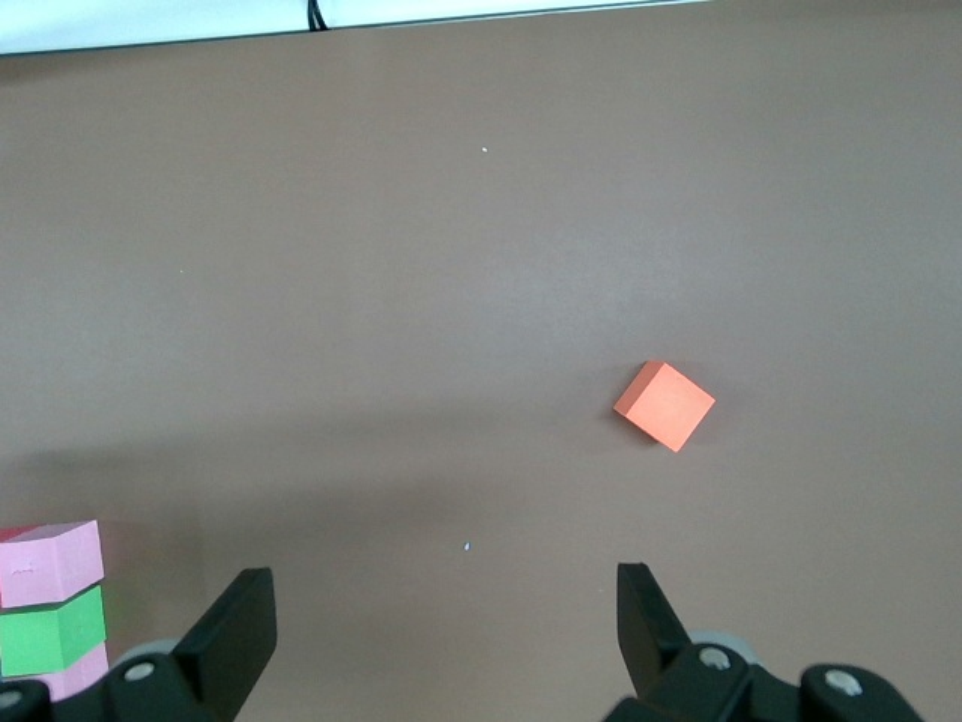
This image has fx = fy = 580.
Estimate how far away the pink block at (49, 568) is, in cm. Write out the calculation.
Physical size ≈ 7.3 cm
Endpoints: (45, 527), (53, 602)
Apparent size = √((53 − 45)² + (602 − 527)²) = 75 px
Depth = focal length × physical size / apparent size = 580 × 7.3 / 75 = 56.5 cm
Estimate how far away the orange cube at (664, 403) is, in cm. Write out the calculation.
Physical size ≈ 6.1 cm
Endpoints: (645, 430), (684, 377)
Apparent size = √((684 − 645)² + (430 − 377)²) = 66 px
Depth = focal length × physical size / apparent size = 580 × 6.1 / 66 = 53.6 cm
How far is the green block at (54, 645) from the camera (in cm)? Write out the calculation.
Physical size ≈ 6.5 cm
Endpoints: (43, 605), (61, 670)
Apparent size = √((61 − 43)² + (670 − 605)²) = 67 px
Depth = focal length × physical size / apparent size = 580 × 6.5 / 67 = 56.3 cm
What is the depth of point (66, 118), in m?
0.60
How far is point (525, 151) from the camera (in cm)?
58.8
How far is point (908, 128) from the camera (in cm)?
57.6
